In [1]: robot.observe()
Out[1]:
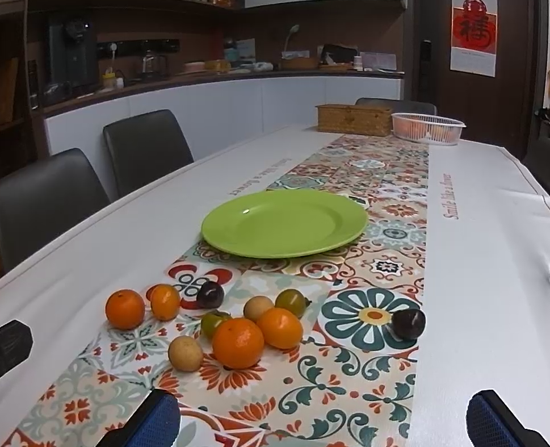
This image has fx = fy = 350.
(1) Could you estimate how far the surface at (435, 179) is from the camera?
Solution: It's about 0.682 metres away.
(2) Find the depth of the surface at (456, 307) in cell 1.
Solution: I'd estimate 0.297 metres.
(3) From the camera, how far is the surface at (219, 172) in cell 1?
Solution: It's roughly 0.796 metres from the lens.
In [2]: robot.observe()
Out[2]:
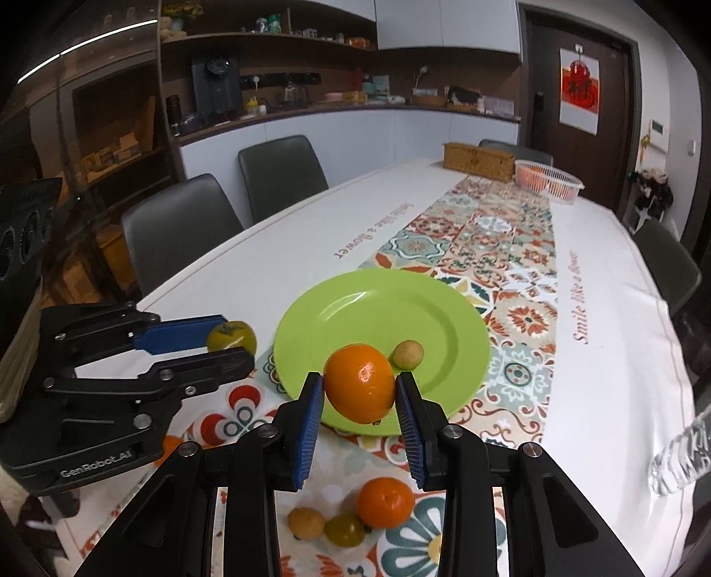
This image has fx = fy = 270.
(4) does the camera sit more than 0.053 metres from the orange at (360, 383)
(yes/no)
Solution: Yes.
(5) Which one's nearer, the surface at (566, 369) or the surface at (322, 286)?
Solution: The surface at (566, 369), by the look of it.
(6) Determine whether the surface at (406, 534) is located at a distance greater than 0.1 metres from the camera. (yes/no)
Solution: Yes.
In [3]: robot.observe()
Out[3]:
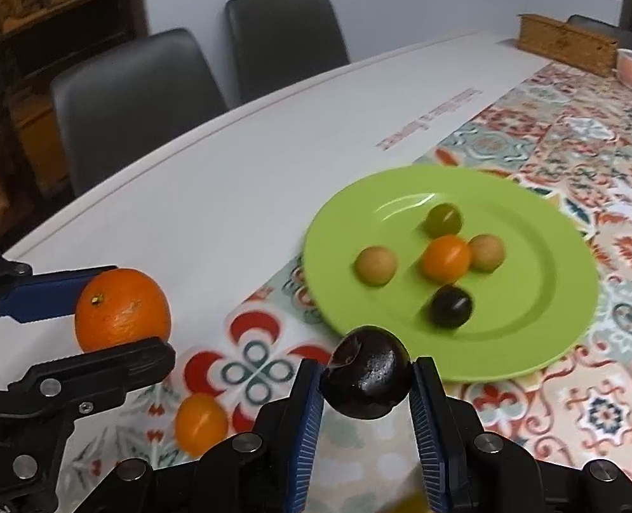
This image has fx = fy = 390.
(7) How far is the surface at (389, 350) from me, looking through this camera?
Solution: Roughly 0.109 metres from the viewpoint.
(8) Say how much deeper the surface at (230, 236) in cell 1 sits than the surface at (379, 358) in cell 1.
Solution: Roughly 0.202 metres.
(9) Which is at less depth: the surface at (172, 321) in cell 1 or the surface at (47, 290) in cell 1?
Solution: Pretty sure it's the surface at (172, 321) in cell 1.
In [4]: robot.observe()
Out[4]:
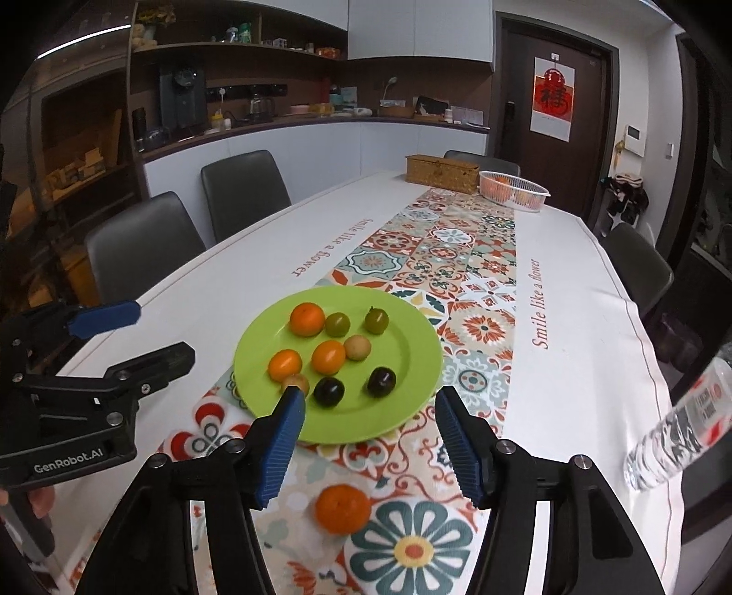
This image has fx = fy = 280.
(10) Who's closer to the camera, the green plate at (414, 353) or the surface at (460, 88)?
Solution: It's the green plate at (414, 353).
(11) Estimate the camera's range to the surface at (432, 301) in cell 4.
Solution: Somewhere near 0.387 metres.
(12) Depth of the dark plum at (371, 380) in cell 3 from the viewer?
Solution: Close to 0.103 metres.
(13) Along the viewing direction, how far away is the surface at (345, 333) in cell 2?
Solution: Maybe 0.296 metres.
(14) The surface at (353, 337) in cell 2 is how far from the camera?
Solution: Roughly 0.290 metres.
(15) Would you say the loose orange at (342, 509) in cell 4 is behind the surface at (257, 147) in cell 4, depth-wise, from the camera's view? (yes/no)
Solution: No.
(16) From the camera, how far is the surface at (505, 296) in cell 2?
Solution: Approximately 0.333 metres.
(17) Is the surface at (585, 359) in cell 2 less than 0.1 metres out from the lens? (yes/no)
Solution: No.
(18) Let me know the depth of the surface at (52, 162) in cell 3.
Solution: Maybe 0.861 metres.
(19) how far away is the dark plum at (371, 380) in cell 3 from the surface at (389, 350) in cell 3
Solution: Straight line: 0.011 metres.
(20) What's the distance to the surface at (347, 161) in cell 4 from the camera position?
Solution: About 1.708 metres.
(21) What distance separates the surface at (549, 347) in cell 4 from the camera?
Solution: 0.318 metres from the camera.
